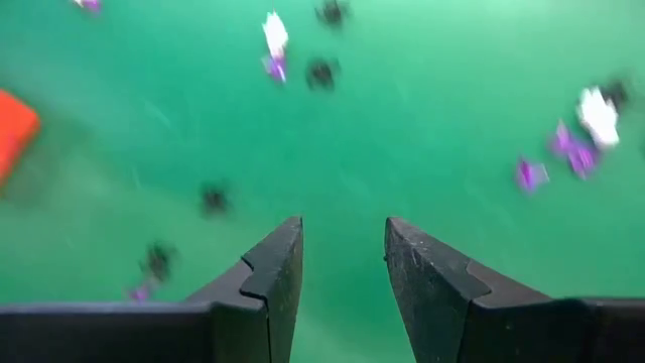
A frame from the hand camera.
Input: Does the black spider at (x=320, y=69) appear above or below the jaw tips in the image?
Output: above
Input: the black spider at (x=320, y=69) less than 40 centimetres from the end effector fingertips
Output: yes
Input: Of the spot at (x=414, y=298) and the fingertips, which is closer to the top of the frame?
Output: the fingertips
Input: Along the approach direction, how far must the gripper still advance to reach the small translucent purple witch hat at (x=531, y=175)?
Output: 5.0 inches
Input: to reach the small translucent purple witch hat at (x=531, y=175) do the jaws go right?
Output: yes
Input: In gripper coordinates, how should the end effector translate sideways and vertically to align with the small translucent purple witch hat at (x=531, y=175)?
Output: right 5.6 inches and down 1.0 inches
